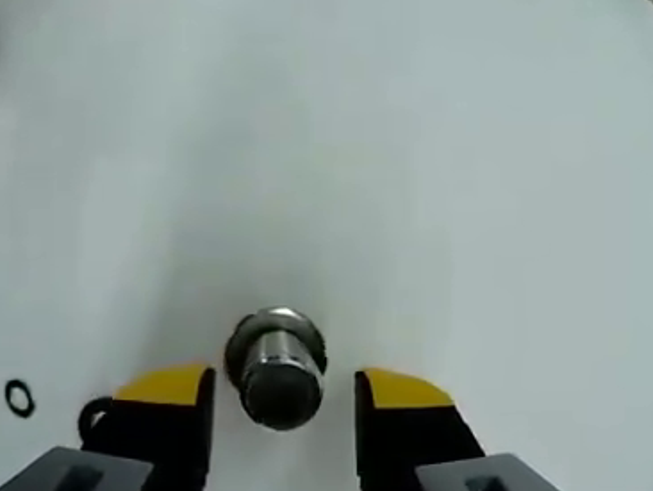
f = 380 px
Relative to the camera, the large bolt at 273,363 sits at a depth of 7.9 cm.
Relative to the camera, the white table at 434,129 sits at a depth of 16.5 cm.
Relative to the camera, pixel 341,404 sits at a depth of 14.4 cm.
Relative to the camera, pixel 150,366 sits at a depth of 13.4 cm.
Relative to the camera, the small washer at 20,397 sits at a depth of 12.1 cm.
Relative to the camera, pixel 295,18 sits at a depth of 16.4 cm.
